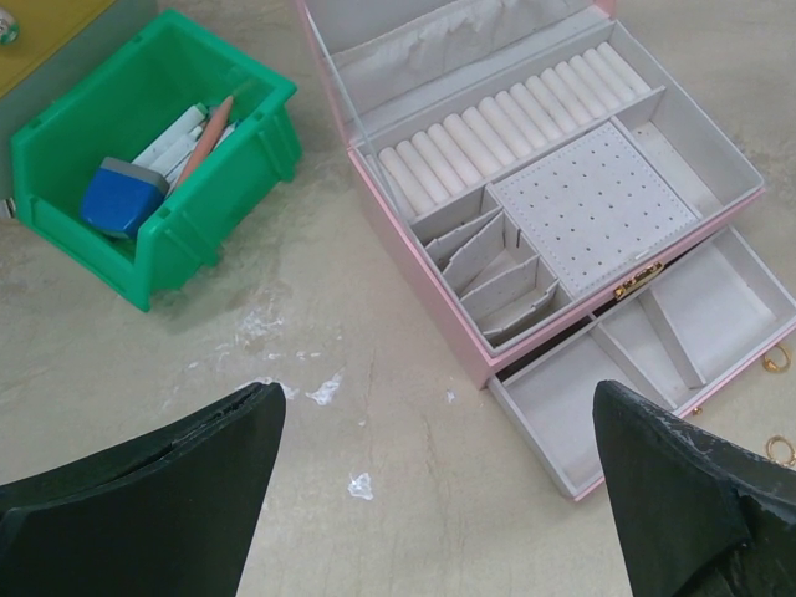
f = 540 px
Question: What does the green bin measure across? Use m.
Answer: 0.183 m

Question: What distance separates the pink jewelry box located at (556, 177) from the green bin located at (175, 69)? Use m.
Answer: 0.299 m

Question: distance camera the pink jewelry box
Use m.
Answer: 0.358 m

